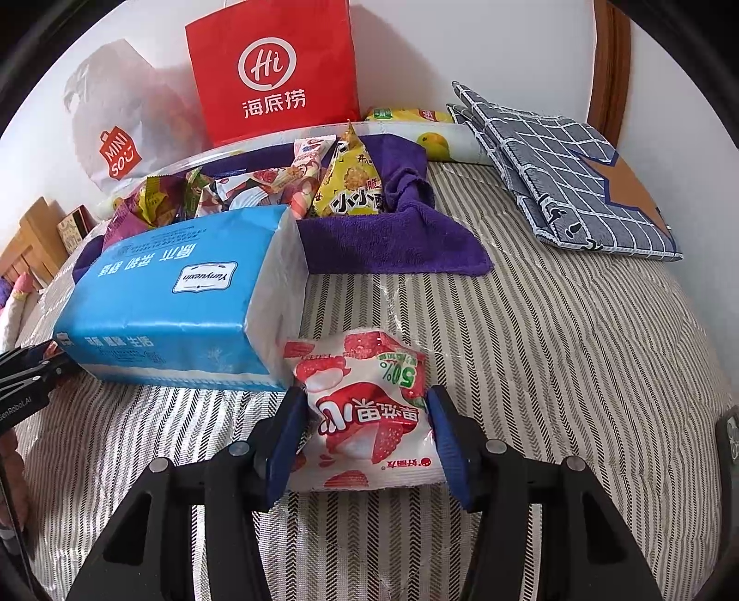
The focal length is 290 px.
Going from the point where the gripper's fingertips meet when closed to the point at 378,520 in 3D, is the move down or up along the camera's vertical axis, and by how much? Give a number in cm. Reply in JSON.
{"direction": "down", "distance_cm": 4.0}

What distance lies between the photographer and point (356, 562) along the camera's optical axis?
0.265 ft

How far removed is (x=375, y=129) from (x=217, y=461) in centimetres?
35.4

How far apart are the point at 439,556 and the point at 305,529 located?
5.4 cm

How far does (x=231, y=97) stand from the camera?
0.28m

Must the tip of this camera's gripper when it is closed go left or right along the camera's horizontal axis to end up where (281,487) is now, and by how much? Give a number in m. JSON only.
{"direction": "left", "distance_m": 0.026}

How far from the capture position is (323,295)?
0.562 ft

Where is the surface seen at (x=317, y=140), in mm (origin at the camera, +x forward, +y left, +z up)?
(212, 42, 159)

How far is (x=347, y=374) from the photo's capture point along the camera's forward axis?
0.356ft

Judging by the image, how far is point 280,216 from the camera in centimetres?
12.8

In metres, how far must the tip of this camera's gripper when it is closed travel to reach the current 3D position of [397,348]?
0.03

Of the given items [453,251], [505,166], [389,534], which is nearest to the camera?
[389,534]

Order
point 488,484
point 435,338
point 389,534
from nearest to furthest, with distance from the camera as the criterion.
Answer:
1. point 488,484
2. point 389,534
3. point 435,338

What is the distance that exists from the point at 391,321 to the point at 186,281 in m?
0.10

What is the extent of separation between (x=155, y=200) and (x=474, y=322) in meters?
0.26

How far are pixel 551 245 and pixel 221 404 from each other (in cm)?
26.2

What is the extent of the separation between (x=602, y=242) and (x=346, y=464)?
0.25m

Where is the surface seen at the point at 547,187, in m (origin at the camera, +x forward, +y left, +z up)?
(0.187, -0.155, 0.115)

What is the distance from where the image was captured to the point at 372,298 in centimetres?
16.8

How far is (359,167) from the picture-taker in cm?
17.5

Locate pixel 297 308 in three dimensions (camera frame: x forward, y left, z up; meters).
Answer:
(0.148, 0.036, 0.007)

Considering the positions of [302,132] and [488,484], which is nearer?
[488,484]

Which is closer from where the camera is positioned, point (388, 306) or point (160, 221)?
point (388, 306)

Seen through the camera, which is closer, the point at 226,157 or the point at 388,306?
the point at 388,306

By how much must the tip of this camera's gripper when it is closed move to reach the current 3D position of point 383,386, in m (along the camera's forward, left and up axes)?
(-0.023, -0.006, 0.012)

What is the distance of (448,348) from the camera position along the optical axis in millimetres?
142

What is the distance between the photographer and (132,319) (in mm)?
90
